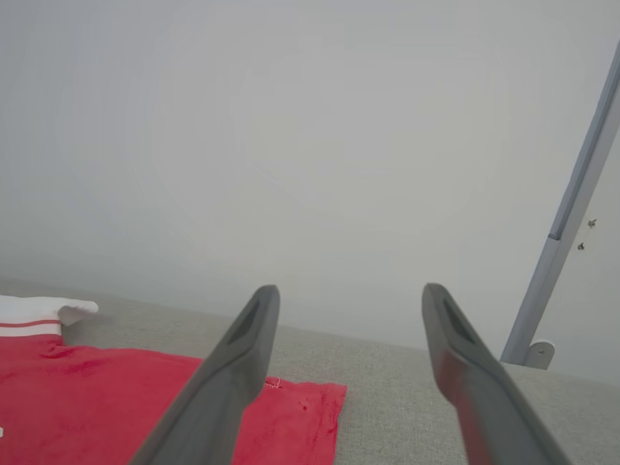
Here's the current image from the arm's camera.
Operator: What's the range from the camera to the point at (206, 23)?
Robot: I'd say 430 mm.
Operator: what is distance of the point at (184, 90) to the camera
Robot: It's roughly 462 mm from the lens.
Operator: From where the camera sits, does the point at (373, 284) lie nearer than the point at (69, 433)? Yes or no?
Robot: no
